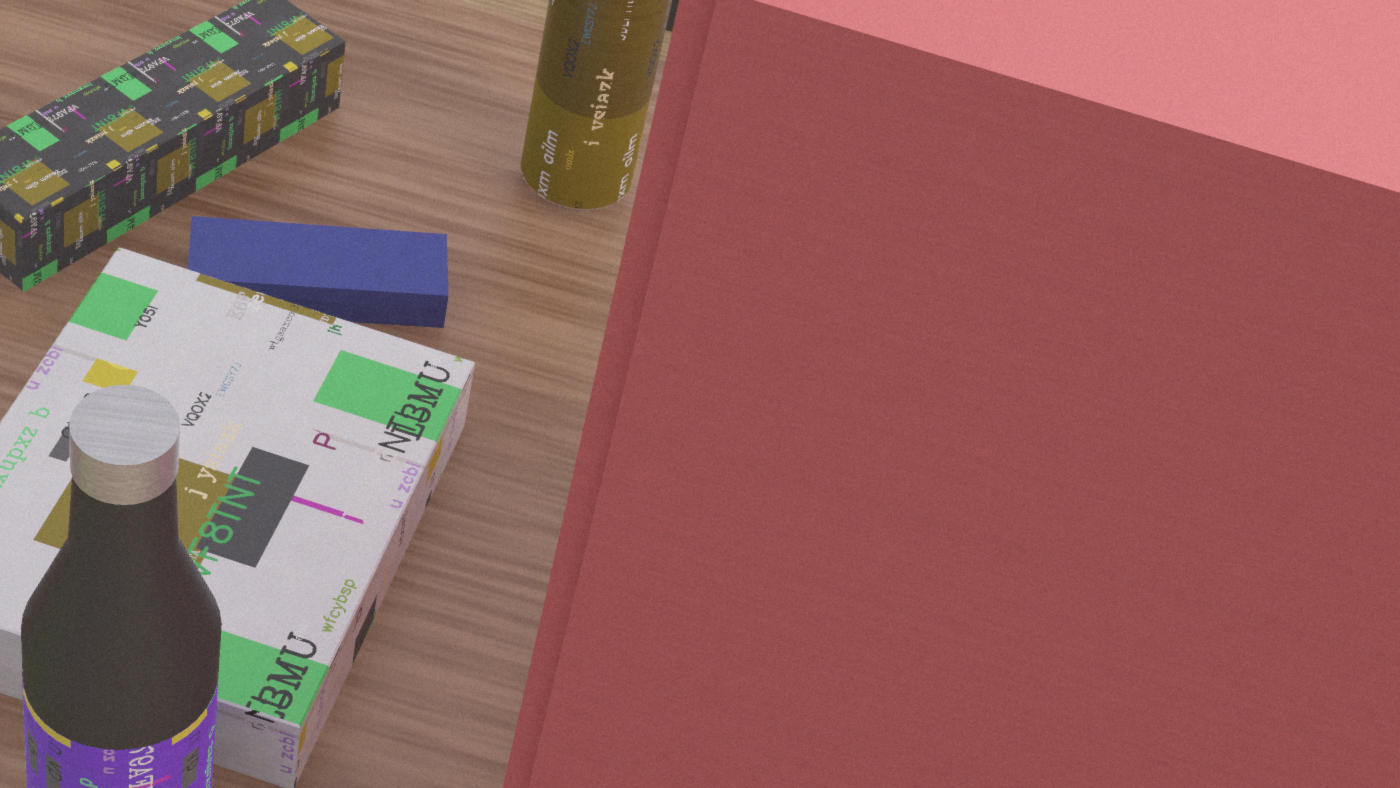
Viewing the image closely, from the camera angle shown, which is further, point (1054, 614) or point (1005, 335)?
point (1054, 614)

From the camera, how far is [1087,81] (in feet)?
1.684

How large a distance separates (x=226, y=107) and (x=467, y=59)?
15.6cm

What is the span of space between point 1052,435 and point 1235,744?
12.3cm

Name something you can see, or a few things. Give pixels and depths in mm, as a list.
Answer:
- bottle (121, 616): 684 mm

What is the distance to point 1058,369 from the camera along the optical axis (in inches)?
22.22

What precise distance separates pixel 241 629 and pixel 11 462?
115 millimetres

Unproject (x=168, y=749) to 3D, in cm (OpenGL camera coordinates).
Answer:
(-16.5, -11.0, -72.5)

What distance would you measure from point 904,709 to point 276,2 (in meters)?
0.562

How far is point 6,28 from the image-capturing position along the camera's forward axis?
1.103 metres

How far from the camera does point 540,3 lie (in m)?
2.495

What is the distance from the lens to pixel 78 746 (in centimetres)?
71.5

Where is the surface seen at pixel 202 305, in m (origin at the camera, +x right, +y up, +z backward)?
(-0.202, 0.036, -0.949)

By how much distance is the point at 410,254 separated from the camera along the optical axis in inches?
40.21

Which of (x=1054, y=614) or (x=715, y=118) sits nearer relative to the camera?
(x=715, y=118)

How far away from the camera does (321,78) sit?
1080 mm

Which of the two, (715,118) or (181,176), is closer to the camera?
(715,118)

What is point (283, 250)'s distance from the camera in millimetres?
1009
